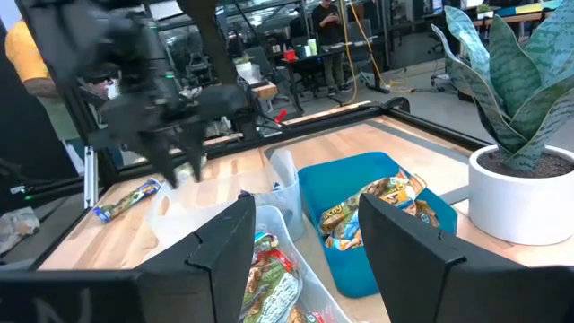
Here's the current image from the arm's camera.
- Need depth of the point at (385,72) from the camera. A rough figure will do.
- 164 inches
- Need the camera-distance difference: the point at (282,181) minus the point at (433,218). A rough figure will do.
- 7 inches
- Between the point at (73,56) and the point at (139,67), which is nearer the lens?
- the point at (73,56)
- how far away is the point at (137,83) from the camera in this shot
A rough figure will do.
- 13 inches
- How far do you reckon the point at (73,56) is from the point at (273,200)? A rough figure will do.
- 9 inches
